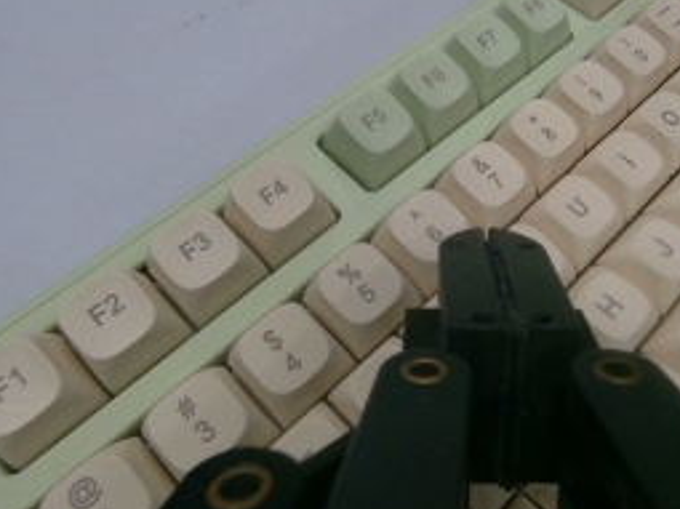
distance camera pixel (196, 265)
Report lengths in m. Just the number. 0.117
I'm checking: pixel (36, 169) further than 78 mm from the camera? yep
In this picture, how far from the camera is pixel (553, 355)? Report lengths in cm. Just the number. 7.2
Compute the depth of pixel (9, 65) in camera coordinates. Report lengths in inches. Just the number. 8.2
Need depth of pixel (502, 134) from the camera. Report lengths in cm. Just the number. 13.0
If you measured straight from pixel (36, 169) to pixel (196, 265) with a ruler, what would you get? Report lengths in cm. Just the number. 9.5
